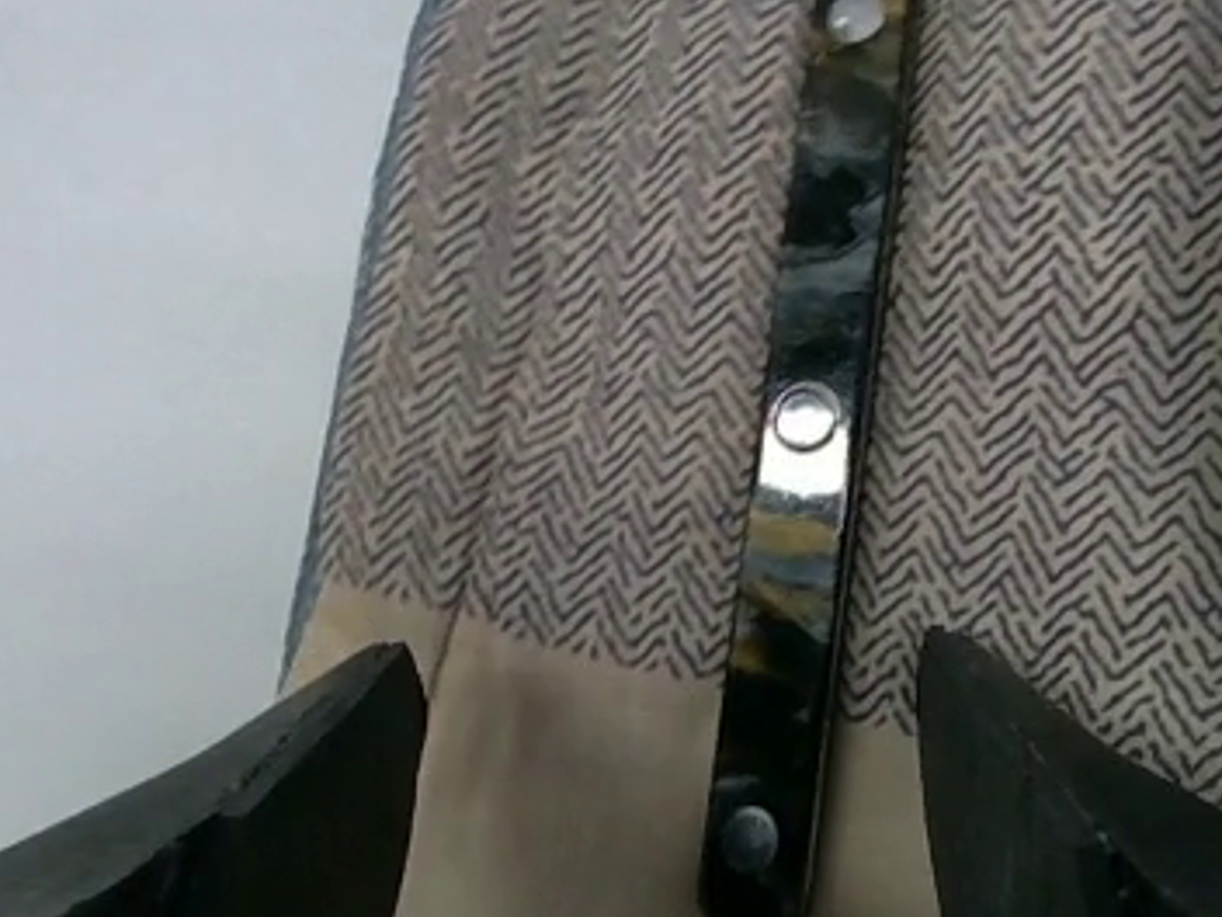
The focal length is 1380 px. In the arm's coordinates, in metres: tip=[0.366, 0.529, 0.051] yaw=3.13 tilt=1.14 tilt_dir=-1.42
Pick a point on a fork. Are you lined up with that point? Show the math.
Fork: pixel (800, 564)
Going straight down, the gripper lands at: (684, 678)
Gap right in the image: about 0.015 m
Gap up in the image: about 0.011 m
Image right, in the arm's axes = (cos(yaw), sin(yaw)) = (cos(3.13), sin(3.13)) = (-1.000, 0.012)
Image up, in the arm's axes = (-sin(yaw), cos(yaw)) = (-0.012, -1.000)
Move = gap right * image right + gap up * image up = 0.015 * (-1.000, 0.012) + 0.011 * (-0.012, -1.000) = (-0.015, -0.011) m
Target = tip + move = (0.366, 0.529) + (-0.015, -0.011) = (0.351, 0.518) m
Length of the move = sqrt((-0.015)^2 + (-0.011)^2) = 0.019 m
Lined up (within 0.02 m)? 0.019 < 0.02, so yes
